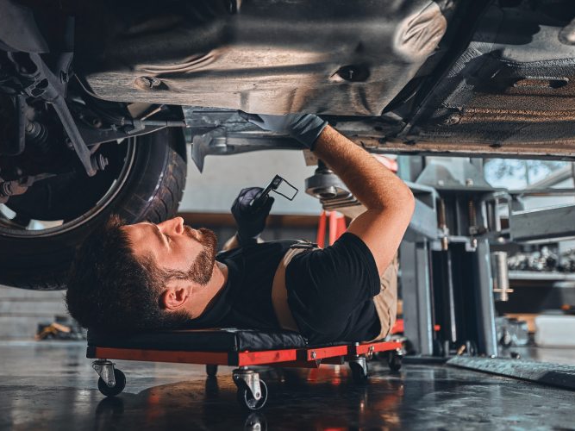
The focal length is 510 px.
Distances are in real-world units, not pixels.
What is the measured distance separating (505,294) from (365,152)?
5.66 feet

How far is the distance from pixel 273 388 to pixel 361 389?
238 mm

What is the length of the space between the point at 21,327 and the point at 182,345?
4.50 meters

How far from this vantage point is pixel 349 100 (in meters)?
1.05

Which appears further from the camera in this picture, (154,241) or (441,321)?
(441,321)

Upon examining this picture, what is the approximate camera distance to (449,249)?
254 cm

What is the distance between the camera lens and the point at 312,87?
99cm

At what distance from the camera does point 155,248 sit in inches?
45.6

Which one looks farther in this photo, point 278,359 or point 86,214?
point 86,214

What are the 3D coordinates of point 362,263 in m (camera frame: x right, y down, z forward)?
(0.16, 0.10, 1.09)

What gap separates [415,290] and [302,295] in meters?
1.44

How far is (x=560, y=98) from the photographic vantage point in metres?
1.16

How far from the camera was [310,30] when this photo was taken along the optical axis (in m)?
0.81

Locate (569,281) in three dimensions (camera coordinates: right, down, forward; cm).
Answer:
(341, 80, 626)

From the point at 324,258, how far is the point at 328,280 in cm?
5

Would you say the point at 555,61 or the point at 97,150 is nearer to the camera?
the point at 555,61

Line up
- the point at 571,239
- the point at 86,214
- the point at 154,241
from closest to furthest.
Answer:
the point at 154,241 → the point at 86,214 → the point at 571,239

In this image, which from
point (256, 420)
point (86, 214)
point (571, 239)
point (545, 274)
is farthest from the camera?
point (545, 274)

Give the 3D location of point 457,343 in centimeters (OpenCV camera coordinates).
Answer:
(83, 62, 250)

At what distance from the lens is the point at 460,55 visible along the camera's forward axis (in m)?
0.98

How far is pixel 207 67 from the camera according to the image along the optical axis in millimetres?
890

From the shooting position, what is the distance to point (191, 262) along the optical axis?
1.18m

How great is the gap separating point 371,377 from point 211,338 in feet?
2.68
